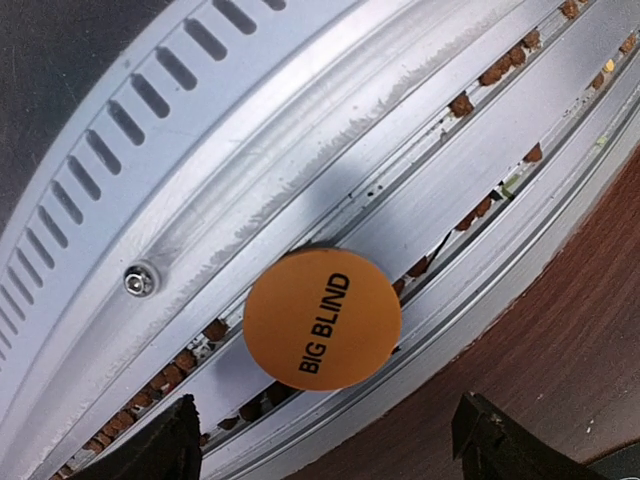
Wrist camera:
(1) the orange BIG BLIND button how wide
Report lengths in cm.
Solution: Approx. 4.8cm.
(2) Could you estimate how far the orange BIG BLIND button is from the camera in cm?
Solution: Approx. 9.8cm.
